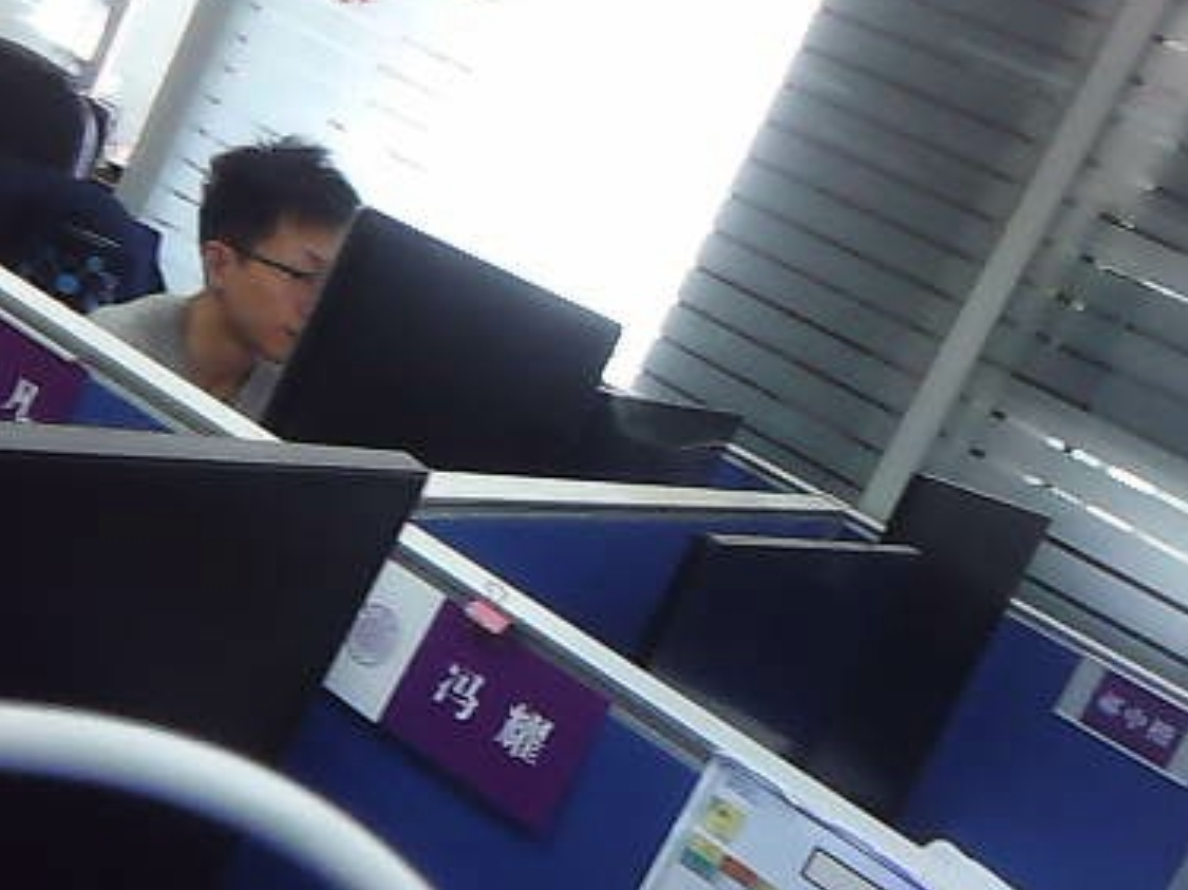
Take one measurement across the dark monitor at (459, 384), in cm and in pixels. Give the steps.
True span ~ 28.0 cm
Edge pixels: (310, 314), (574, 438)
Span in pixels = sqrt((574 - 310)**2 + (438 - 314)**2) = 292 px
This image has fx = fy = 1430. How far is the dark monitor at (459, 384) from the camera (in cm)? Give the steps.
Distance from the camera = focal length * true span / span in pixels = 1430 * 28.0 / 292 = 137.1 cm
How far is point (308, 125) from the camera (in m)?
2.31
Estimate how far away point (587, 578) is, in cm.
124.3
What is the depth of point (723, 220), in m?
2.05
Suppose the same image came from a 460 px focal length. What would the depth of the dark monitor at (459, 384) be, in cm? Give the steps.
Distance from the camera = focal length * true span / span in pixels = 460 * 28.0 / 292 = 44.1 cm
